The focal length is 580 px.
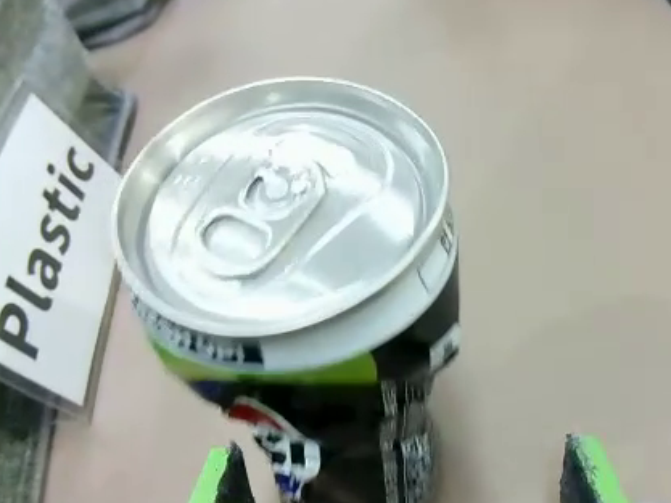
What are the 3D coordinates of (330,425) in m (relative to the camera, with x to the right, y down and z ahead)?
(-0.001, 0.035, 0.114)

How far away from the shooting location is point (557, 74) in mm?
297

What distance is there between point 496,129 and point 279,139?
7.93 inches

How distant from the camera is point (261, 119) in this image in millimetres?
105

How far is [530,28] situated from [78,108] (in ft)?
0.844

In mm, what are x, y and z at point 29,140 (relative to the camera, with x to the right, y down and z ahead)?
(-123, -46, 212)

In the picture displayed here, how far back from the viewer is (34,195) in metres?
0.209

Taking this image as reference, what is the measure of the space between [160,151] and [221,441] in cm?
13.4

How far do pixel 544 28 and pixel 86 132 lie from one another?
264 millimetres

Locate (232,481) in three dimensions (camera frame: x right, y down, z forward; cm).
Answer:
(-2.6, 5.5, 13.2)

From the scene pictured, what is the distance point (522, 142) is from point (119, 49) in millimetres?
271

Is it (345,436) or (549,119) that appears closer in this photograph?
(345,436)

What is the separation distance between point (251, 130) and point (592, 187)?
197 millimetres

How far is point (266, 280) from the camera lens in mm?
84

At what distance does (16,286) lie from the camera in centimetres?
19.3

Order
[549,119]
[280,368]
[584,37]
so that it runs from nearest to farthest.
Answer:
[280,368], [549,119], [584,37]

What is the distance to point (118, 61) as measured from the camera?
0.358m

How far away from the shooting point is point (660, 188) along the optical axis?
24.4 centimetres

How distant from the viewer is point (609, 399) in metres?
0.192

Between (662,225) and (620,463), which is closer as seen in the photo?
(620,463)

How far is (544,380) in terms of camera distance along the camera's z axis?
20.1 cm

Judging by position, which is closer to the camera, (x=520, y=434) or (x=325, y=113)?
(x=325, y=113)

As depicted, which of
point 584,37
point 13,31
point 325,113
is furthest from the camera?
point 584,37
